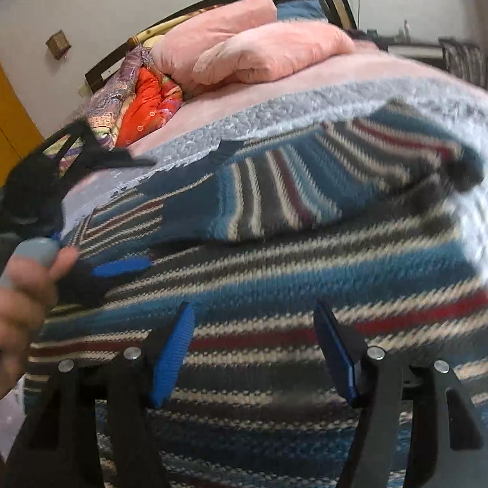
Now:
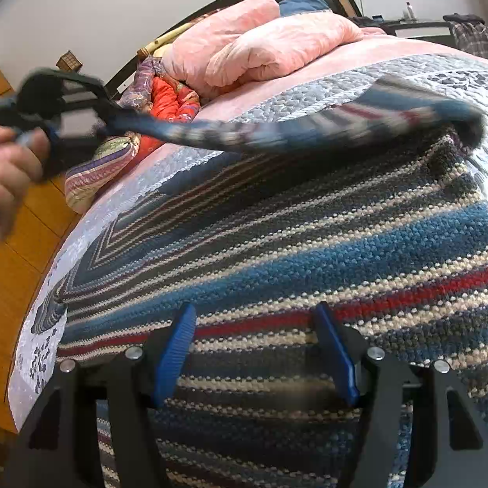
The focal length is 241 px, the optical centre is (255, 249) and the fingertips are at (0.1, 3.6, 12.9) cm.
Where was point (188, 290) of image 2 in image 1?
[169, 300]
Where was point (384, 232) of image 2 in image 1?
[365, 261]
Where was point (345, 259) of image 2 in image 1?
[327, 284]
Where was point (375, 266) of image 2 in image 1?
[356, 293]
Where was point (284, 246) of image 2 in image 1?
[268, 265]
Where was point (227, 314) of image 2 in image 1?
[211, 329]
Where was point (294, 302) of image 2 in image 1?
[278, 322]
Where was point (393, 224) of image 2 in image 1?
[374, 254]
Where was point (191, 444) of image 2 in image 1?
[180, 453]
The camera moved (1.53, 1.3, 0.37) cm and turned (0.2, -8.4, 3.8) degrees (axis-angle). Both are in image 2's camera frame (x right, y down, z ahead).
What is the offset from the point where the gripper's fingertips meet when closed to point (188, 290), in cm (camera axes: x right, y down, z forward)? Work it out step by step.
In image 1: (169, 300)
Lens distortion: too large to triangulate
Depth ≈ 19.3 cm
Right of the camera ≈ -5.6 cm
Down from the camera ≈ 3.4 cm
From the fingertips = (right, down, depth) - fingertips = (-5.6, 3.4, 19.3) - (0.1, 3.6, 12.9) = (-5.7, -0.2, 6.4) cm
If I closed now, would that point be between the fingertips? no
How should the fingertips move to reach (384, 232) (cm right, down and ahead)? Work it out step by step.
In image 1: (365, 261)
Lens distortion: too large to triangulate
Depth ≈ 12.9 cm
Right of the camera ≈ 7.7 cm
Down from the camera ≈ -1.0 cm
From the fingertips = (right, down, depth) - fingertips = (7.7, -1.0, 12.9) - (0.1, 3.6, 12.9) = (7.6, -4.6, 0.0) cm
If I closed now, would that point be between the fingertips? no
